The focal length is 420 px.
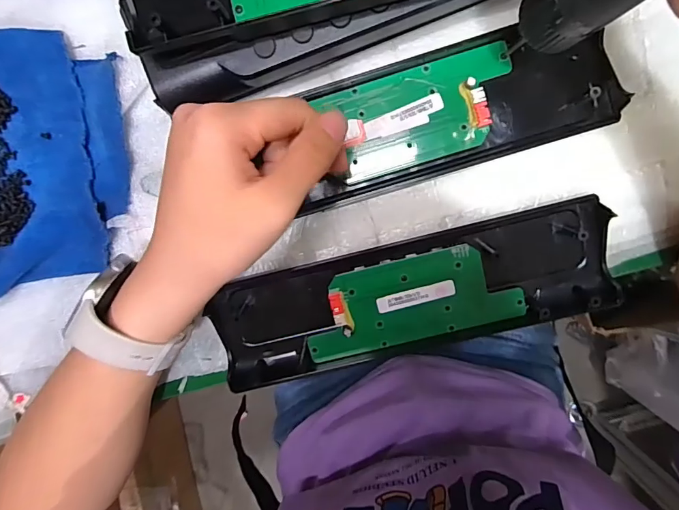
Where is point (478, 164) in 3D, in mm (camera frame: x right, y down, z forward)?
(87, -56, 263)

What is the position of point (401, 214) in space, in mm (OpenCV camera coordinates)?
(39, -26, 269)

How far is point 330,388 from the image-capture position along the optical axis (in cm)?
44.2

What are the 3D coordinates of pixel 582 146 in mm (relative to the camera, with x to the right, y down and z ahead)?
(150, -67, 259)

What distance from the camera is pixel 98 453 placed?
0.804 ft

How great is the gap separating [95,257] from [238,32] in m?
0.167

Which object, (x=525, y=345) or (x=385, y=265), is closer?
(x=385, y=265)

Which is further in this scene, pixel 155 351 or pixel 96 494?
pixel 96 494

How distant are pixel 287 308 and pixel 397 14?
0.607 ft

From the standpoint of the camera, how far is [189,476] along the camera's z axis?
109.1cm

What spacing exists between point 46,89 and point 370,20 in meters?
0.204

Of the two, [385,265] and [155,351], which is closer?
[155,351]

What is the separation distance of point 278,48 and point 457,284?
0.172 metres

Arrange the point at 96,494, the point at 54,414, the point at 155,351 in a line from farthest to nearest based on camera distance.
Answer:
the point at 96,494 → the point at 54,414 → the point at 155,351

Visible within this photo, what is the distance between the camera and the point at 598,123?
251 millimetres

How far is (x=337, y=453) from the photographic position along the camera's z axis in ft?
1.282

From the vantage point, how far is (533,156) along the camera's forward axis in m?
0.261

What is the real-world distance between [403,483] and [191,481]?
99.5 centimetres

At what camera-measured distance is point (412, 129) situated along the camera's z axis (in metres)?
0.251

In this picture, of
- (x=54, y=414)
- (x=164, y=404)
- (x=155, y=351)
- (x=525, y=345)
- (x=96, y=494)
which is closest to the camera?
(x=155, y=351)

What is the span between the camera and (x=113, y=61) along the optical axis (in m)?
0.252

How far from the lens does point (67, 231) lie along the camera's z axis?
26.9 centimetres

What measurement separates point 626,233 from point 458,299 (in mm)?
115
